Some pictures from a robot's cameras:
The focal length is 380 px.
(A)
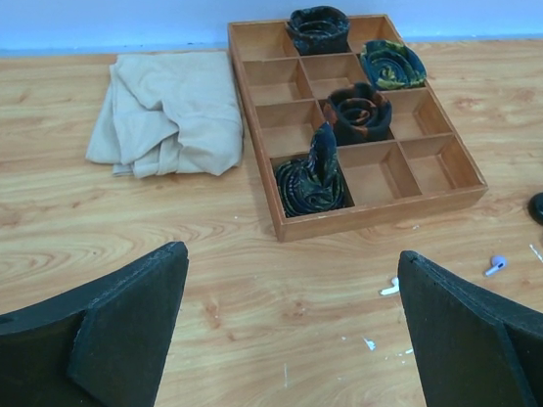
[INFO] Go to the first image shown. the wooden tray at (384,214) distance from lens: 17 in
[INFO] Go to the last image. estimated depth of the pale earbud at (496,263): 17 in
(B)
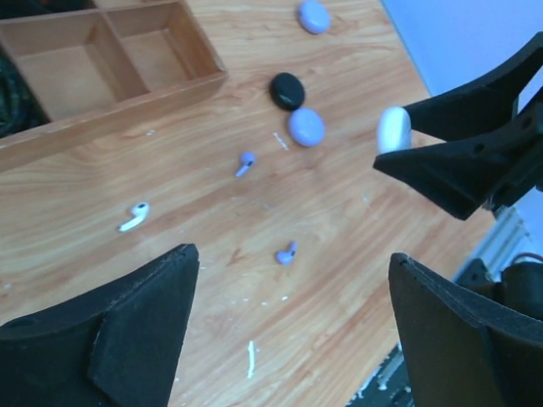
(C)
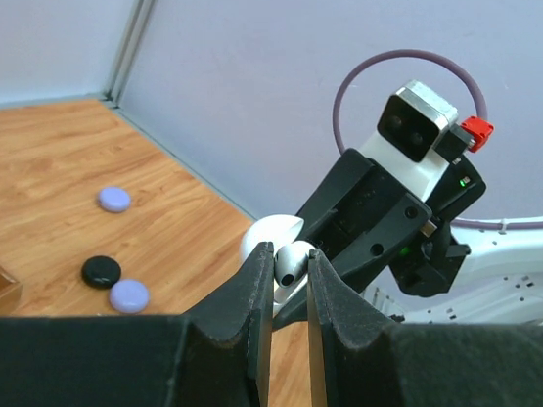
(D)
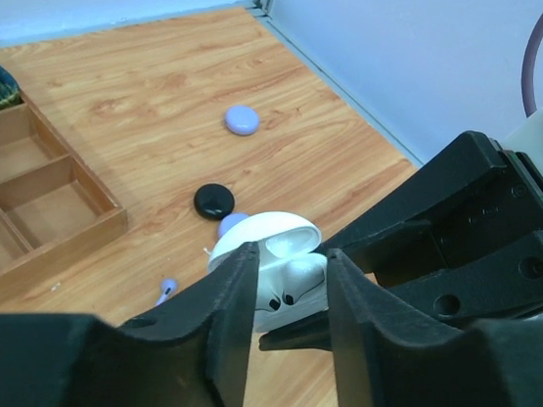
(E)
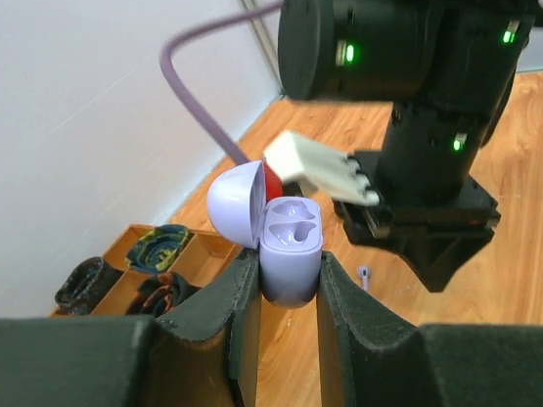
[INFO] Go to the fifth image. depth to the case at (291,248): 5 in
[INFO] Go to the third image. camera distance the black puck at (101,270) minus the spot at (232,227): -10 in
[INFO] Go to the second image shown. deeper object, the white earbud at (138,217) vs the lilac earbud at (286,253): The lilac earbud
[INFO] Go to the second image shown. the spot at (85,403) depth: 3 in
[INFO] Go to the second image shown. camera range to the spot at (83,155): 14 in
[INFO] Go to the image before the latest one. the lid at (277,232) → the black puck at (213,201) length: 13 in
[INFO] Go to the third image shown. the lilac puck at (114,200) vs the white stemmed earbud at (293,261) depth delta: 19 in
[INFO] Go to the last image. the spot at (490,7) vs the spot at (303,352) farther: The spot at (303,352)
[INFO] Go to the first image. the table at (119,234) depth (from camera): 17 in
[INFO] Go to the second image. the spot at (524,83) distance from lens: 10 in
